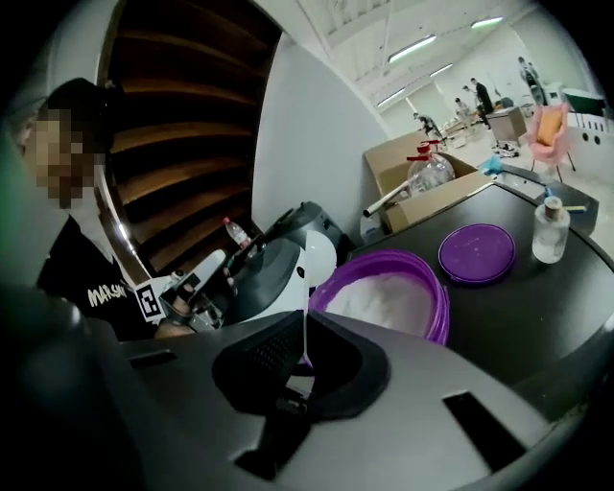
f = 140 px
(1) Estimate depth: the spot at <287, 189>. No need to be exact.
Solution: 144 centimetres.
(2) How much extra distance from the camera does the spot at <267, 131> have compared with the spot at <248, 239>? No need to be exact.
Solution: 47 centimetres.
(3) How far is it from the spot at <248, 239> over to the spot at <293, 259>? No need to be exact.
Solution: 26 centimetres.
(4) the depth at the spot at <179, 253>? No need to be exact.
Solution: 95 centimetres.
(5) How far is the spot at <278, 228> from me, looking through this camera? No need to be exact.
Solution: 103 centimetres.
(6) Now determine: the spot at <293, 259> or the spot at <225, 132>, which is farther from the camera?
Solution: The spot at <225, 132>.
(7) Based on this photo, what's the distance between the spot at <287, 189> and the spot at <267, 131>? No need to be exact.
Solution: 59 centimetres.
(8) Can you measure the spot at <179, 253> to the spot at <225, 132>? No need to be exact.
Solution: 102 centimetres.
